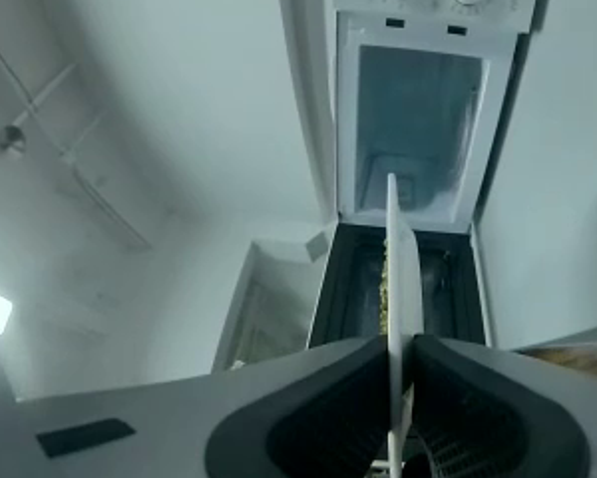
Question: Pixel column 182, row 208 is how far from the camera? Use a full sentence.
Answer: In camera coordinates, pixel column 182, row 208 has a depth of 3.00m.

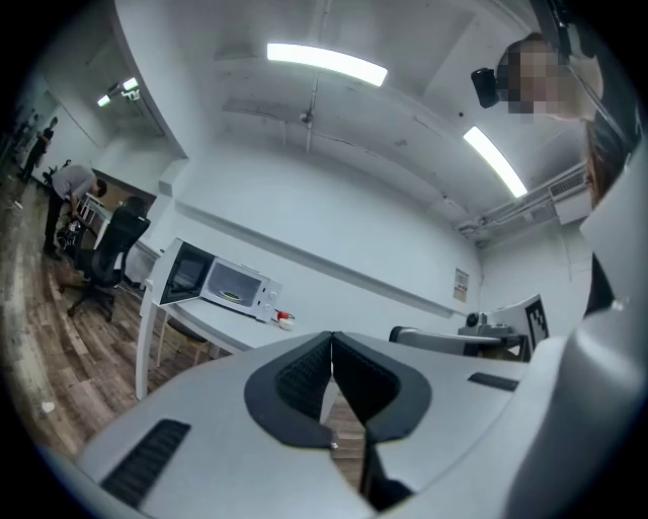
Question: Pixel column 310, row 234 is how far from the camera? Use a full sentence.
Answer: In camera coordinates, pixel column 310, row 234 has a depth of 1.90m.

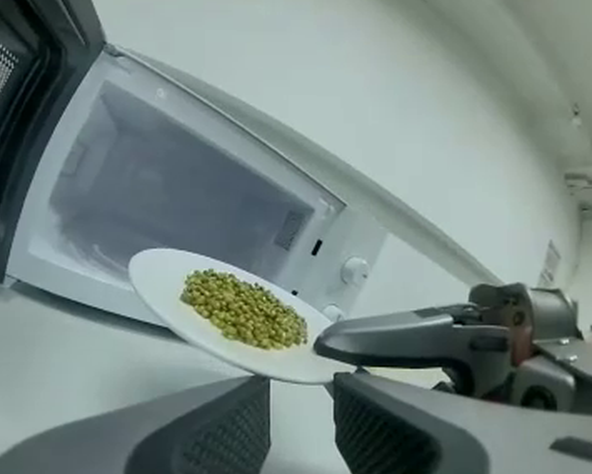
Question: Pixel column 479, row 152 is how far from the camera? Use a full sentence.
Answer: In camera coordinates, pixel column 479, row 152 has a depth of 1.57m.

